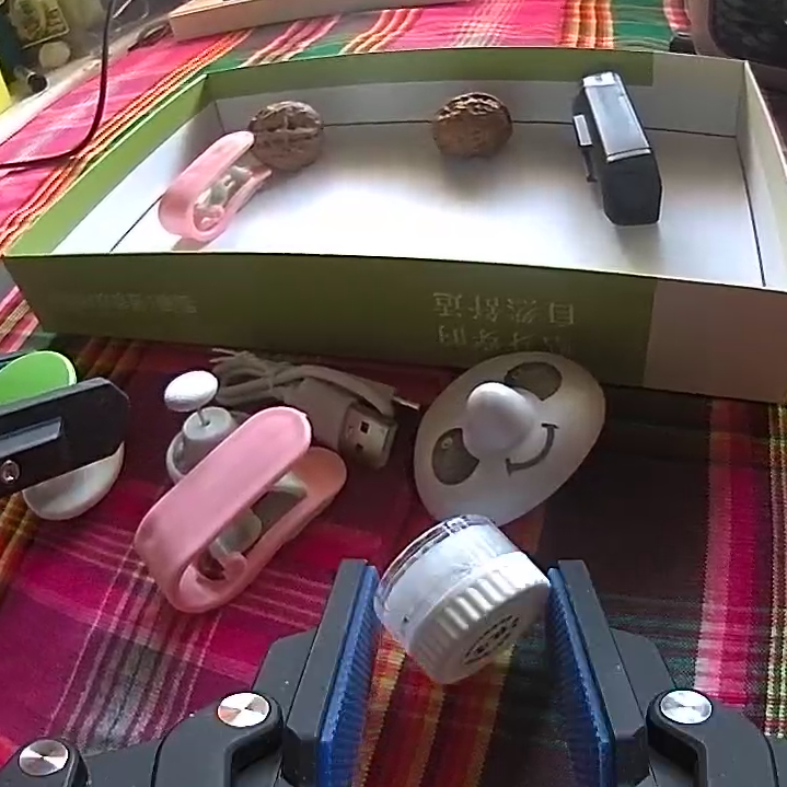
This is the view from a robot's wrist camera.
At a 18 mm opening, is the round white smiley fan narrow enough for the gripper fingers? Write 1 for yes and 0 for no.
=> 0
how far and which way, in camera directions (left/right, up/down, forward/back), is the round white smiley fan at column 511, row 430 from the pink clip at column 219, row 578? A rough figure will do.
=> Right: 62 mm, up: 33 mm and back: 6 mm
